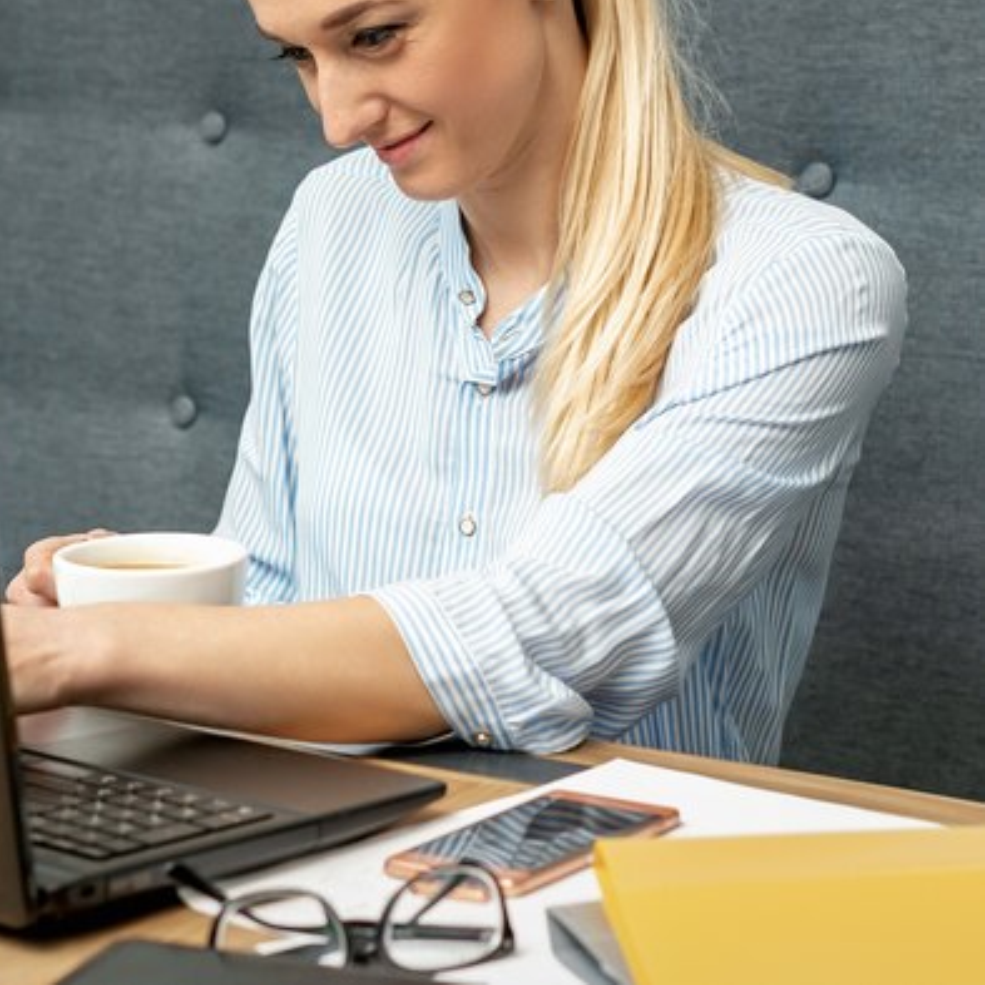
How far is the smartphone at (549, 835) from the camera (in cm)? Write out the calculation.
Opposite edges: (384, 870), (679, 815)
True span across the view ≈ 13.2 cm
Apparent span = √((679 − 384)² + (870 − 815)²) = 300 px
Focal length ≈ 3470 px
Depth = focal length × true span ÷ apparent span = 3470 × 13.2 ÷ 300 = 152.7 cm
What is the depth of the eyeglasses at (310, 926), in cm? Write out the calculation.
Opposite edges: (210, 924), (511, 916)
True span across the view ≈ 12.1 cm
Apparent span = √((511 − 210)² + (924 − 916)²) = 301 px
Depth = focal length × true span ÷ apparent span = 3470 × 12.1 ÷ 301 = 139.5 cm
